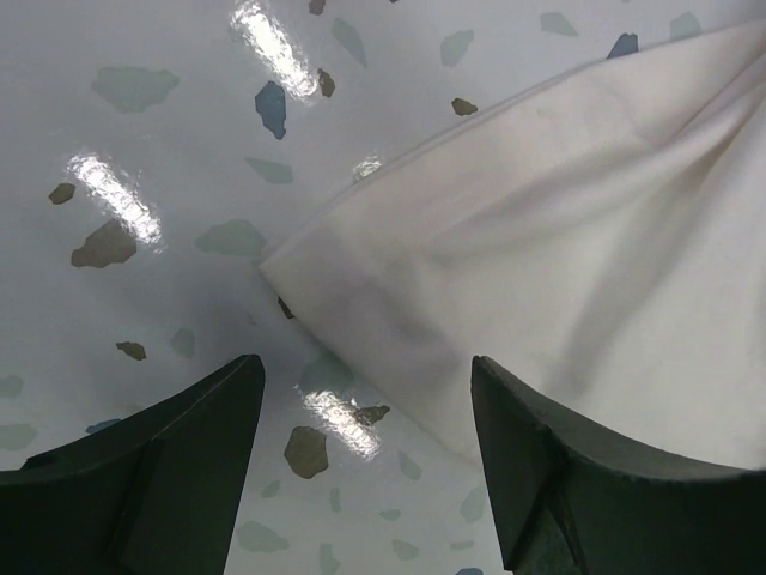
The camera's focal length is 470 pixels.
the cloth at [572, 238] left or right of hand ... right
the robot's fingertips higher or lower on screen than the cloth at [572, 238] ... lower
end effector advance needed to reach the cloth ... 0.048 m
